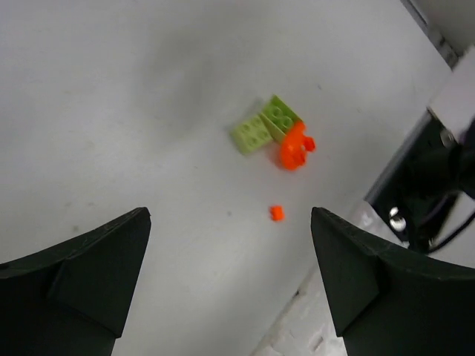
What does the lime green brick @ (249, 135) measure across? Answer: approximately 3.8 cm
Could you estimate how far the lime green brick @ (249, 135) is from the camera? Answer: approximately 30.7 cm
